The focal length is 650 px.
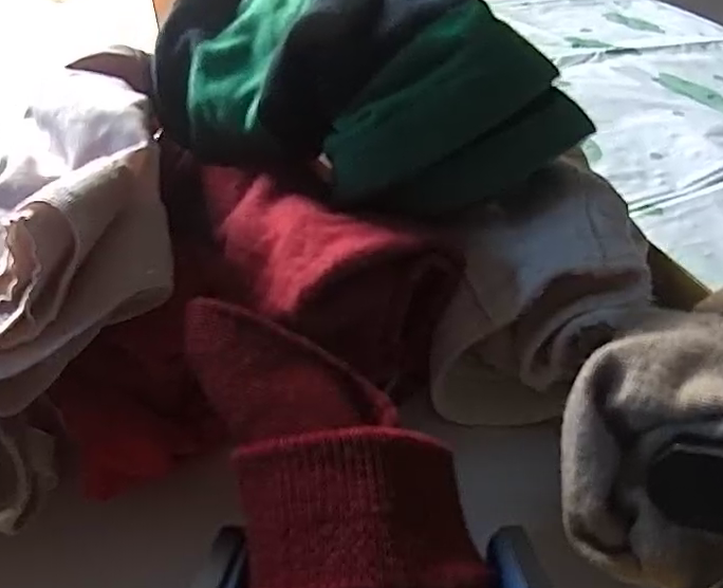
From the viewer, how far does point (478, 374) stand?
6.79 inches

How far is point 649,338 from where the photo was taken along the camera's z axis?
0.125m

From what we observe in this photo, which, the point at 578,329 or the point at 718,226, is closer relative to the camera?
the point at 578,329

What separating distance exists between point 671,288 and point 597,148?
15.6 centimetres

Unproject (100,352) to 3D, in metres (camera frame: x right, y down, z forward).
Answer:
(-0.068, 0.014, 0.161)

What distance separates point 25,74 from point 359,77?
2.214 m

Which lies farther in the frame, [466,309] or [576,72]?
[576,72]

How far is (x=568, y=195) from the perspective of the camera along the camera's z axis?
16.6cm

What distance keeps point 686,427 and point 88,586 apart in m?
0.145

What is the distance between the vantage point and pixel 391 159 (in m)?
0.150

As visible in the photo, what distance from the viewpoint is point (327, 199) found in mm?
166

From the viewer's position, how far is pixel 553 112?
5.98 inches

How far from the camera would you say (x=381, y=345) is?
159mm

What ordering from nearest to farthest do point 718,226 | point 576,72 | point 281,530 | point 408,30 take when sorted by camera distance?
point 281,530 < point 408,30 < point 718,226 < point 576,72

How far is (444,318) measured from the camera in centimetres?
16.0

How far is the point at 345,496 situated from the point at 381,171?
0.077 m

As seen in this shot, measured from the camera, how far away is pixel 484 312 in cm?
15.1

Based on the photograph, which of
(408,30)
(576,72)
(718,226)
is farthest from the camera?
(576,72)

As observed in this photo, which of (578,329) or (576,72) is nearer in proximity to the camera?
(578,329)

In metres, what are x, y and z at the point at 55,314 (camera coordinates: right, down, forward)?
(-0.066, 0.003, 0.131)

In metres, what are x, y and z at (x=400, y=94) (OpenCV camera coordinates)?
(0.009, -0.046, 0.147)

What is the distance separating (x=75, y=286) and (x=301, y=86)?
0.234 feet

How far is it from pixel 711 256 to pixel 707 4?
62.0 centimetres
